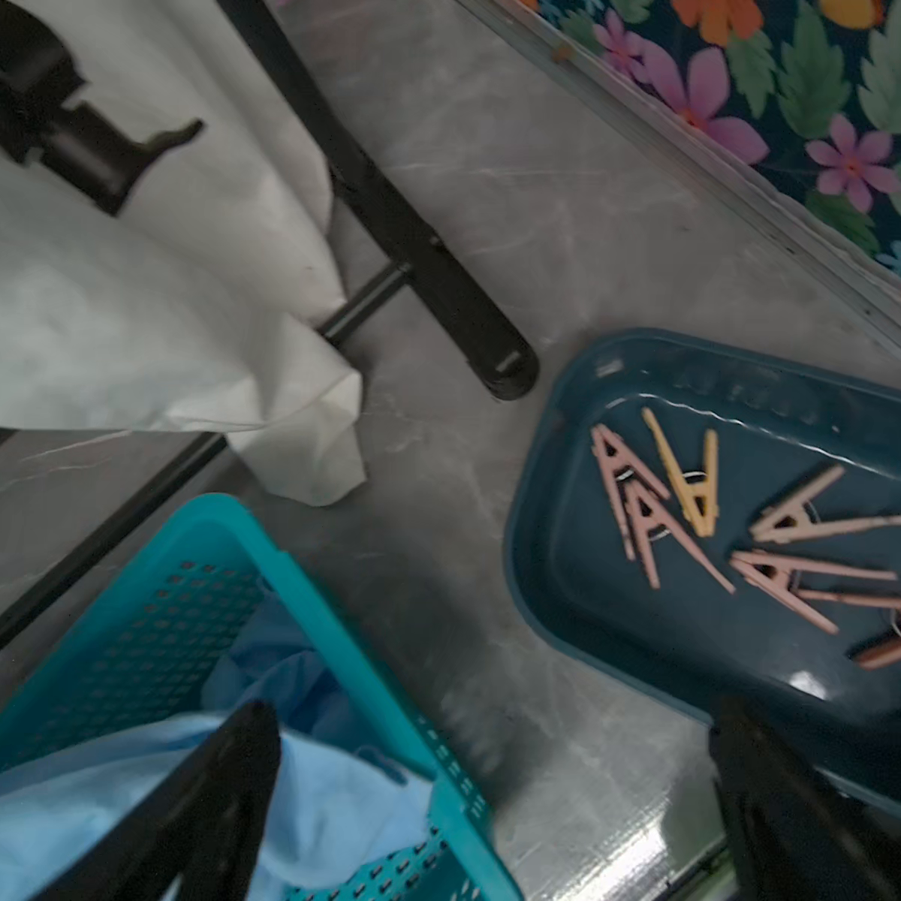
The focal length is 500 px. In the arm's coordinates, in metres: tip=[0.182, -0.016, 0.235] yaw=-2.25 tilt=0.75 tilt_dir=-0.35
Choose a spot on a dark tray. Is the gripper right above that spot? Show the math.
Dark tray: pixel (749, 367)
Spot straight below the gripper: (589, 622)
Offset right in the image ≈ 0.093 m
Offset up in the image ≈ 0.128 m
Image right, in the arm's axes = (cos(yaw), sin(yaw)) = (cos(-2.25), sin(-2.25)) = (-0.628, -0.778)
Image up, in the arm's axes = (-sin(yaw), cos(yaw)) = (0.778, -0.628)
Move = offset right * image right + offset up * image up = 0.093 * (-0.628, -0.778) + 0.128 * (0.778, -0.628) = (0.041, -0.153) m
Goal = tip + move = (0.182, -0.016) + (0.041, -0.153) = (0.223, -0.169) m
Length of the move = sqrt(0.041^2 + (-0.153)^2) = 0.158 m
Lined up (within 0.02 m)? 0.158 >= 0.02, so no
